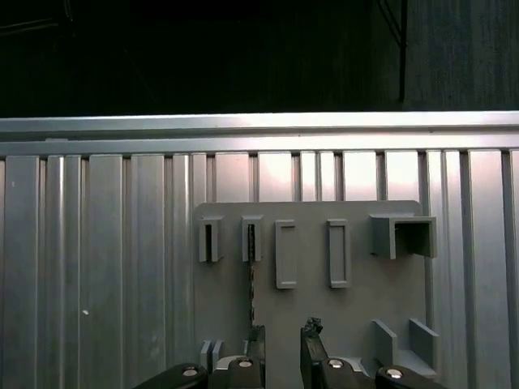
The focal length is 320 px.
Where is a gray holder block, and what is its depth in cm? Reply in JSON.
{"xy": [402, 234], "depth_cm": 29.3}
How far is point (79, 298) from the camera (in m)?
0.296
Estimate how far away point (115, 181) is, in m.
0.300
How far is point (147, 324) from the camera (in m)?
0.296
